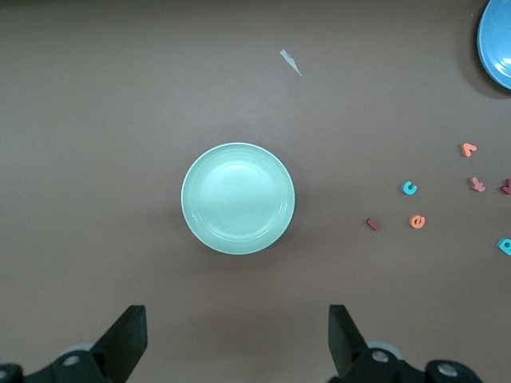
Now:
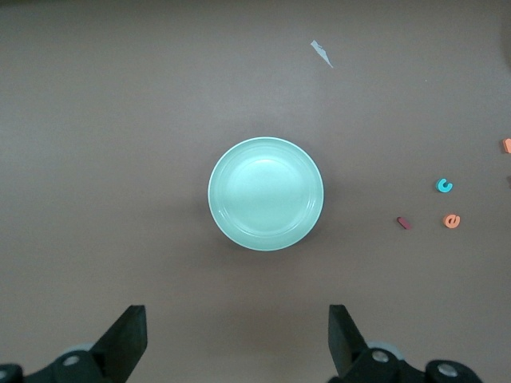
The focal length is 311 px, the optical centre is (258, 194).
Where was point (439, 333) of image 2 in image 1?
[409, 330]
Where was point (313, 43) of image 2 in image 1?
[282, 52]
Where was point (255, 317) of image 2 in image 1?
[230, 320]
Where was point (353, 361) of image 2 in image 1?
on the gripper
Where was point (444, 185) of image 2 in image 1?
[409, 187]
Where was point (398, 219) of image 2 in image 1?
[367, 220]
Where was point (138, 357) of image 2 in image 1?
on the gripper
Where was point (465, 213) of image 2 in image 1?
[429, 214]
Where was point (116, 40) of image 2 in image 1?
[87, 46]
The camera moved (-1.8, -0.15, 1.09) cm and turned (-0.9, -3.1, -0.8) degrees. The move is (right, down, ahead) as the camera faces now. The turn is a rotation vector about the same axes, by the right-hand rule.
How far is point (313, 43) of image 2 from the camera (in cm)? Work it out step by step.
Same point in image 1: (282, 52)
Lens distortion: small
Corrected for the turn = (282, 52) rotated by (0.9, 3.1, 0.8) degrees = (301, 46)
Disparity in x = 301 - 313 = -12 px
Pixels from centre = 301 - 258 = 43 px
Depth = (focal length * move right - pixels from centre * move ahead) / disparity = (311 * (-1.8) - 43 * 1.09) / (-12) = (-559.8 - 46.87) / (-12) = -606.67 / (-12) = 50.6 cm
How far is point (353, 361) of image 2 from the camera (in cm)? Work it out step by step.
Same point in image 1: it moves with the camera, so can't triangulate
Depth: about 11.2 cm
